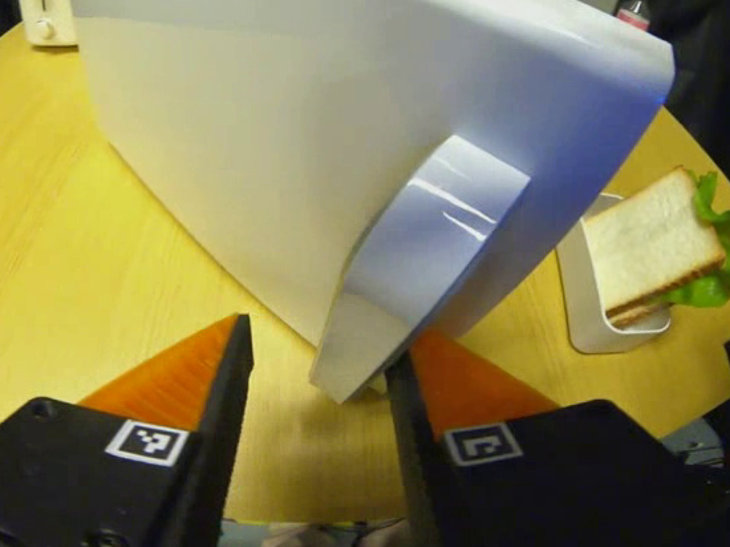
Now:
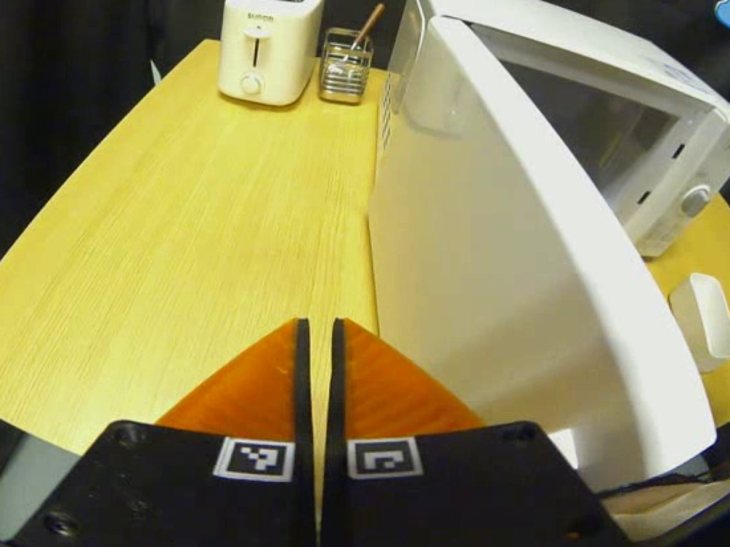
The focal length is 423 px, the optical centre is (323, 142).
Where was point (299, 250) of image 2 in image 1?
[24, 177]
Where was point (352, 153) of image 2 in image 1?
hidden
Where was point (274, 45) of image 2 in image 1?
out of view
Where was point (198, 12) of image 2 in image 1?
out of view
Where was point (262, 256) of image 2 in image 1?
out of view
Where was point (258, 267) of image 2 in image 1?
out of view
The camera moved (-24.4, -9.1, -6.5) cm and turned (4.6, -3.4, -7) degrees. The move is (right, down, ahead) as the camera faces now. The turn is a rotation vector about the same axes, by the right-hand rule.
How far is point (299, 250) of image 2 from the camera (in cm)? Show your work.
Same point in image 1: (24, 177)
Lens distortion: too large to triangulate
Depth by eye ≈ 40.6 cm
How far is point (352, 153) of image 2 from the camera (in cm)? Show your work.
Same point in image 1: hidden, so can't triangulate
Depth by eye ≈ 56.9 cm
